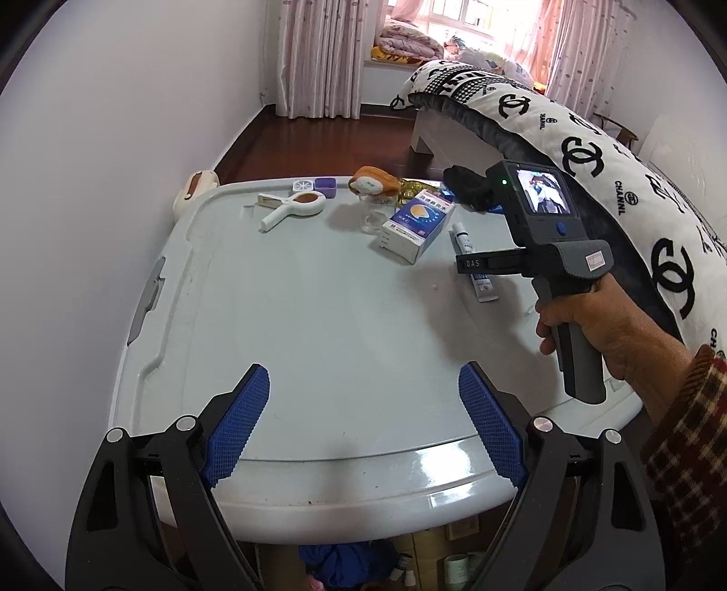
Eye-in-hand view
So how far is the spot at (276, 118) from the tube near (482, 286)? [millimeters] approx. 1950 millimeters
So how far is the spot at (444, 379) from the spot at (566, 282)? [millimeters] approx. 134 millimeters
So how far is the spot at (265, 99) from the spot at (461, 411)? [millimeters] approx. 2058 millimeters
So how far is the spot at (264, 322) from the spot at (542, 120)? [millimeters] approx. 650 millimeters
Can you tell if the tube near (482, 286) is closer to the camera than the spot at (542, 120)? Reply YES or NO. YES
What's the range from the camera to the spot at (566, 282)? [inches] approx. 7.0 inches
